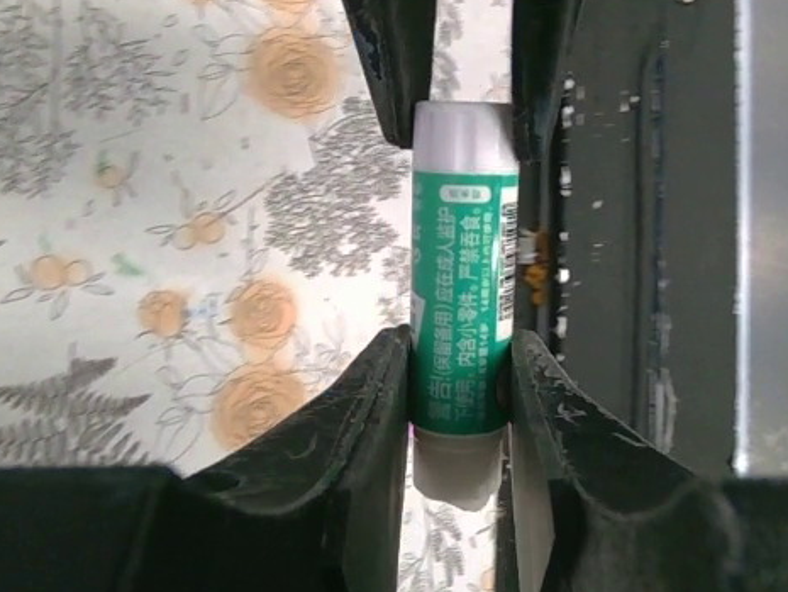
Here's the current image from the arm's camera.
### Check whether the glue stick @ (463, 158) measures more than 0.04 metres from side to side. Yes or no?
No.

